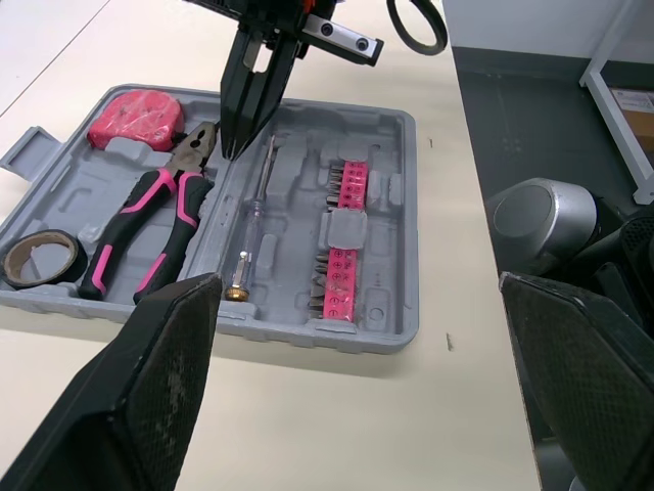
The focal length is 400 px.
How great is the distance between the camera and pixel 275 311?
22.3 centimetres

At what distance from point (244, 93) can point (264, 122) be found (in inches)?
0.72

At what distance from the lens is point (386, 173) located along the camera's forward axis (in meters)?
0.282

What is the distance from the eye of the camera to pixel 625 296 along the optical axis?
0.864 ft

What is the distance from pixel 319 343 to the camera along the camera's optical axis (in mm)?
208

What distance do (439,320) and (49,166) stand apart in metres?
0.268

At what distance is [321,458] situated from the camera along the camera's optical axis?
0.609ft

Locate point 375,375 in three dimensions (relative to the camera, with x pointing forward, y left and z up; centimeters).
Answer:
(21.0, -2.5, -6.5)

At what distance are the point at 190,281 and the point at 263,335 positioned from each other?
0.413 ft

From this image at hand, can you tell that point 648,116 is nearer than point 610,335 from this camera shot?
No

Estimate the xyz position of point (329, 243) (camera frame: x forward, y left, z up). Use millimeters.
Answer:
(234, -1, 4)

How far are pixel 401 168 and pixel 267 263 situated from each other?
11.5 cm

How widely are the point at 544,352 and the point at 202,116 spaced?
12.23 inches

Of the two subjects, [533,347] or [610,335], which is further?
[533,347]

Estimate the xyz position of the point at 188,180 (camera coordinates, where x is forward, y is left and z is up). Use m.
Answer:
(0.259, 0.090, 0.045)

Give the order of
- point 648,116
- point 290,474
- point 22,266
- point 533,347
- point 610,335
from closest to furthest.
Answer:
point 610,335 → point 533,347 → point 290,474 → point 22,266 → point 648,116

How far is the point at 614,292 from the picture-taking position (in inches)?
10.71

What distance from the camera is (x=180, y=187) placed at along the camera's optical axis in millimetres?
255

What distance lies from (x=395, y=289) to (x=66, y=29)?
456mm

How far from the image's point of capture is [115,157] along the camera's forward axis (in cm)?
28.0

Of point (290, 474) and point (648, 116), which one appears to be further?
point (648, 116)

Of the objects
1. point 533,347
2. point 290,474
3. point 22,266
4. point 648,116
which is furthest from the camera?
point 648,116

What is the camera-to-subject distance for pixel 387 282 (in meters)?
0.237
